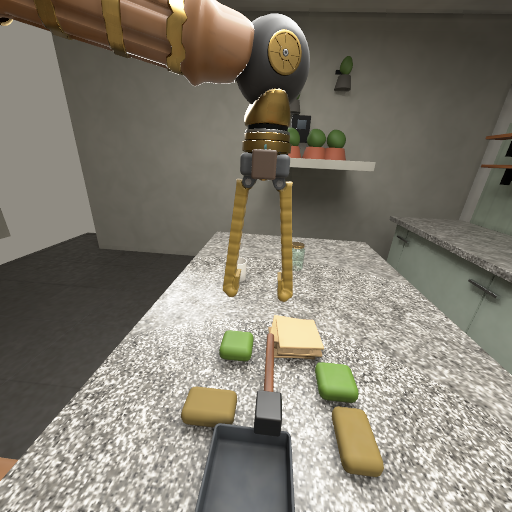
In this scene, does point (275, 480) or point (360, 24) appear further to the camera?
point (360, 24)

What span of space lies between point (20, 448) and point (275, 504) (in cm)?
162.9

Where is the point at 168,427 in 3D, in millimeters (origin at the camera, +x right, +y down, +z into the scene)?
(-187, 367, 493)

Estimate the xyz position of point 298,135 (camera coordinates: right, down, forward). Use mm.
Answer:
(495, -1403, 2688)

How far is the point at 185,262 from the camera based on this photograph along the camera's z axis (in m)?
3.465

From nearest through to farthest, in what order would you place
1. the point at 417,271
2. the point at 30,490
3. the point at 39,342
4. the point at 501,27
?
the point at 30,490
the point at 39,342
the point at 417,271
the point at 501,27

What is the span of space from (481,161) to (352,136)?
1637mm

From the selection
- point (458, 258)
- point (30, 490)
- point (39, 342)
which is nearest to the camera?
point (30, 490)

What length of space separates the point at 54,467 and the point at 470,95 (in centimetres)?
423.6

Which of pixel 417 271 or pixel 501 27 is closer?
pixel 417 271

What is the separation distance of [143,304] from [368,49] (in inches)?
146.81

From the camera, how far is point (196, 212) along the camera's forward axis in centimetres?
344.0

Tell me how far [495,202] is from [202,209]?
3.326m

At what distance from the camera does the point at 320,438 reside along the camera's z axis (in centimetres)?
48.8

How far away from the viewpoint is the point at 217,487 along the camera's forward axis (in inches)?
15.88

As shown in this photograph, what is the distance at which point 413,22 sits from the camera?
2.460 metres

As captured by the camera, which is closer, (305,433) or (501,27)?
(305,433)

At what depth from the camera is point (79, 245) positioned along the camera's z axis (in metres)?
3.891

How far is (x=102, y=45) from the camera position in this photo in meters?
0.250

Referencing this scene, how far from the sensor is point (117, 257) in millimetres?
3514

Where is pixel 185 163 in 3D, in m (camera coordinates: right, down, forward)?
(-0.975, -1.279, 3.192)

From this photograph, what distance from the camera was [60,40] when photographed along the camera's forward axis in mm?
2783

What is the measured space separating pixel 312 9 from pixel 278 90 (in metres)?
3.322
